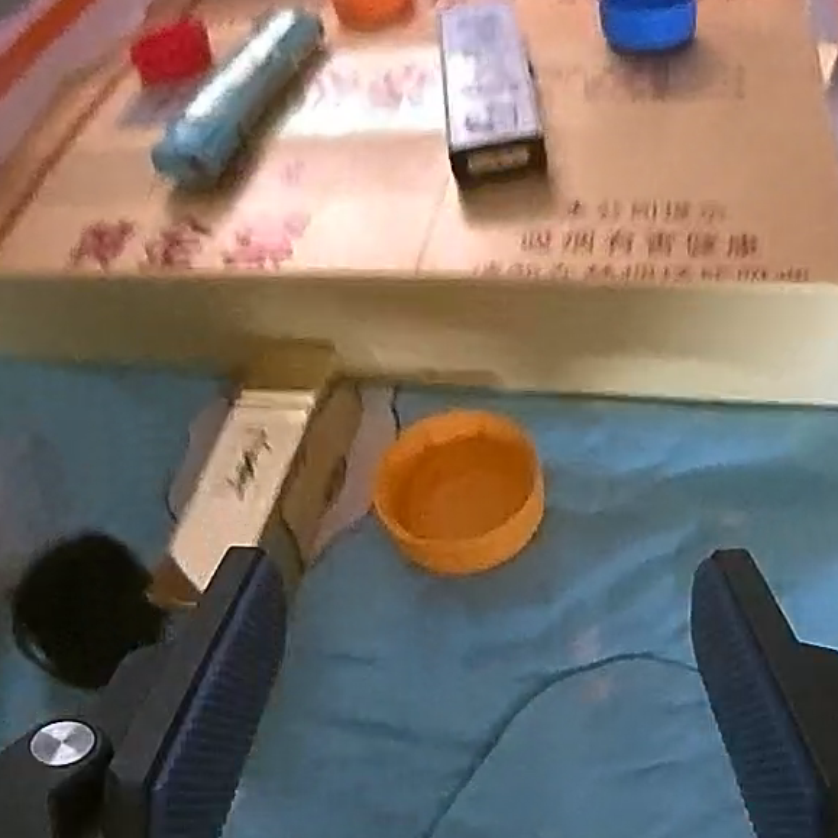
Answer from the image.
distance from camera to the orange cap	16 cm.
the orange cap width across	3 cm.
